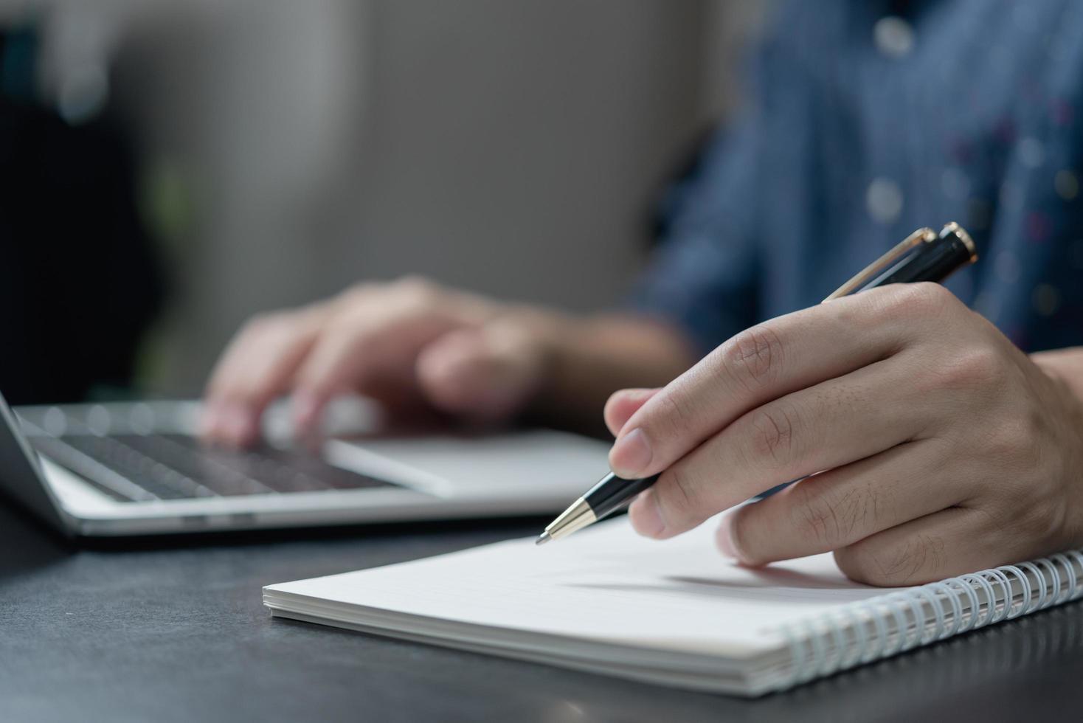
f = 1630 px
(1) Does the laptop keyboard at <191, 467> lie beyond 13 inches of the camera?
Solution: Yes
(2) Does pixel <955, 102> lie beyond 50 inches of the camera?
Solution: No
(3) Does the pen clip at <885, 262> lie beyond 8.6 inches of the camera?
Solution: Yes
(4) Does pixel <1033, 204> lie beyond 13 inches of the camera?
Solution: Yes
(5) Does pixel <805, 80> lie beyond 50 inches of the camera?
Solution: No
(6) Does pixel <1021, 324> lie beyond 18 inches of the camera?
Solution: Yes
